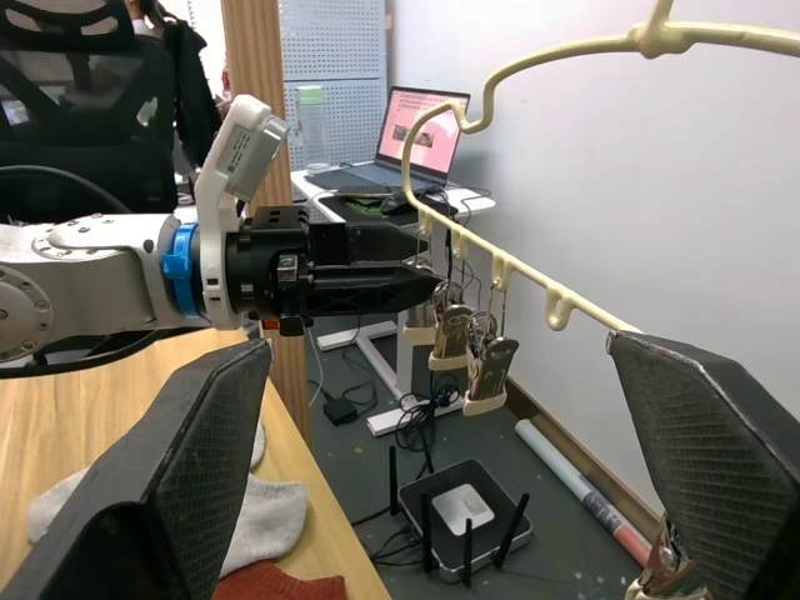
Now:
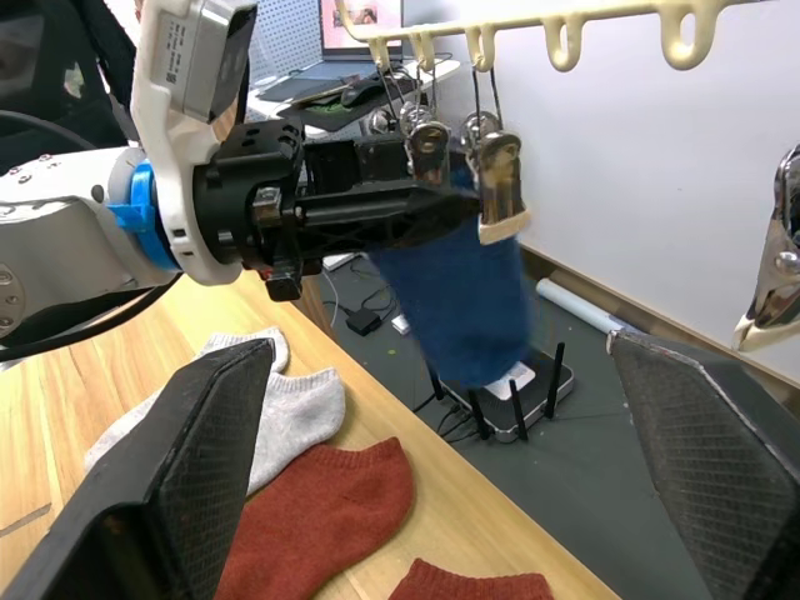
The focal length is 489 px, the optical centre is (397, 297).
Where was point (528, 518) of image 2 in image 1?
out of view
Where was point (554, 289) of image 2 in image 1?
[532, 432]
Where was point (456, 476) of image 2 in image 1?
out of view
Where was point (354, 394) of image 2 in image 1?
[314, 515]
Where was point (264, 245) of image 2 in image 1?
moved
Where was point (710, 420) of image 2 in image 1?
on the gripper
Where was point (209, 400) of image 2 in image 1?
on the gripper
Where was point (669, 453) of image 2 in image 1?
on the gripper
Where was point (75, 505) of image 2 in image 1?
on the gripper
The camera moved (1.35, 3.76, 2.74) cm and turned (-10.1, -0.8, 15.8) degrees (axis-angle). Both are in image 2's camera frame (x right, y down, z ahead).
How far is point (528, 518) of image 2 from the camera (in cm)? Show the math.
Same point in image 1: out of view, so can't triangulate
Estimated depth ≈ 28.2 cm
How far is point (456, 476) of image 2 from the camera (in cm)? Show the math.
Same point in image 1: out of view, so can't triangulate
Estimated depth ≈ 31.2 cm
